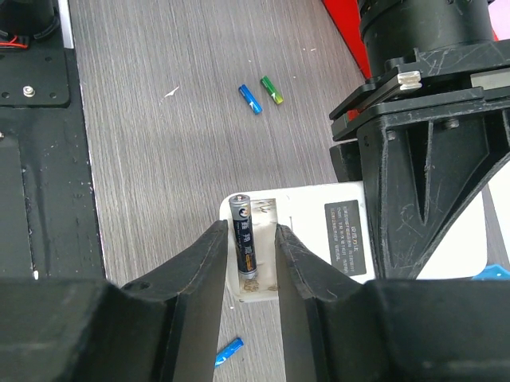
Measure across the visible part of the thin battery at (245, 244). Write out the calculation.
Real span ≈ 4.1 cm
Opposite edges: (238, 195), (250, 279)
Span in the image = √((250 − 238)² + (279 − 195)²) = 85 px
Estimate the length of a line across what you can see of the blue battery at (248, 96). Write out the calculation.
Real span ≈ 4.3 cm
Opposite edges: (241, 86), (259, 112)
Span in the image = √((259 − 241)² + (112 − 86)²) = 32 px
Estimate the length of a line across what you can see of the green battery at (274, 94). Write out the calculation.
Real span ≈ 4.3 cm
Opposite edges: (263, 78), (281, 103)
Span in the image = √((281 − 263)² + (103 − 78)²) = 31 px
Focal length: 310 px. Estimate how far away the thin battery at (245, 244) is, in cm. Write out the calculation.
Depth = focal length × real span / span in the image = 310 × 4.1 / 85 = 15.0 cm
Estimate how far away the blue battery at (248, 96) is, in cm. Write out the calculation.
Depth = focal length × real span / span in the image = 310 × 4.3 / 32 = 41.7 cm
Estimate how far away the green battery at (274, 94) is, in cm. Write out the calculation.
Depth = focal length × real span / span in the image = 310 × 4.3 / 31 = 43.0 cm
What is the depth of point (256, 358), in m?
0.369
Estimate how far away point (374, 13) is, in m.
0.154
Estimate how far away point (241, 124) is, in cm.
41.3
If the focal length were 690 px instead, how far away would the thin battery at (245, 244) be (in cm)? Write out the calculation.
Depth = focal length × real span / span in the image = 690 × 4.1 / 85 = 33.3 cm
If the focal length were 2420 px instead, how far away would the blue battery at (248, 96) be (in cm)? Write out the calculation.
Depth = focal length × real span / span in the image = 2420 × 4.3 / 32 = 325.2 cm
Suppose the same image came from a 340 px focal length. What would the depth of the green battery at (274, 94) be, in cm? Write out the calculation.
Depth = focal length × real span / span in the image = 340 × 4.3 / 31 = 47.2 cm
